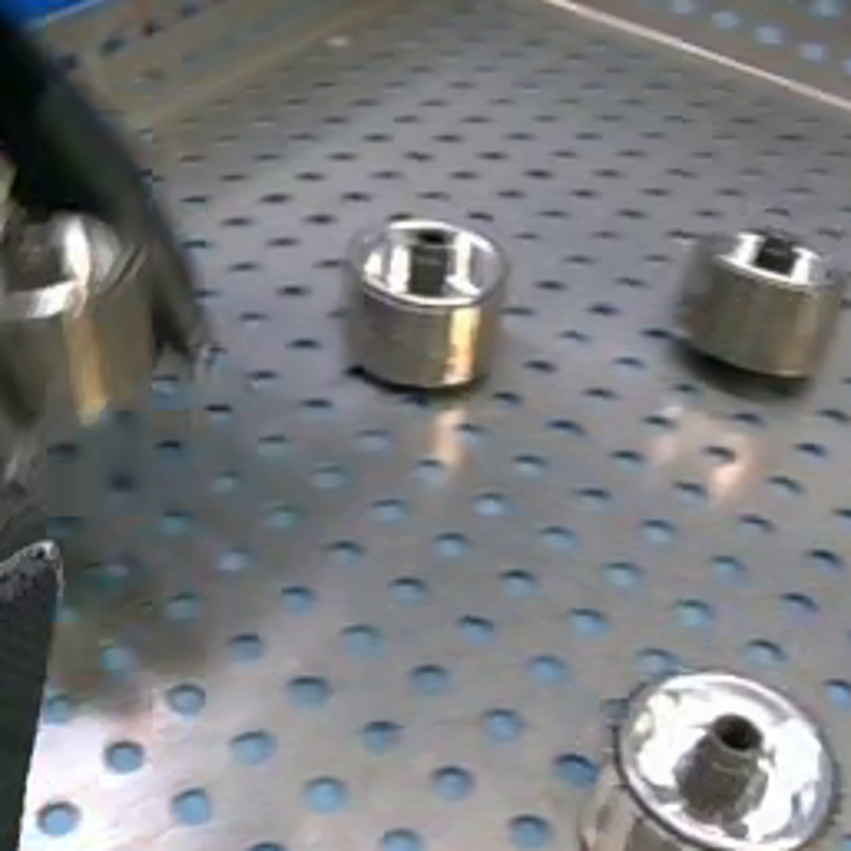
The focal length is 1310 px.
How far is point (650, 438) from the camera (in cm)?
29.1
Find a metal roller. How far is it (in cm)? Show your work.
Position in the image: (713, 796)
Opposite edges: (605, 768), (814, 843)
Size in pixels = √((814 - 605)² + (843 - 768)²) = 222 px
True size ≈ 3.2 cm
Distance = focal length · true size / size in pixels = 1310 · 3.2 / 222 = 18.9 cm
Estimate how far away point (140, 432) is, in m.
0.28
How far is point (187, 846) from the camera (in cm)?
21.2
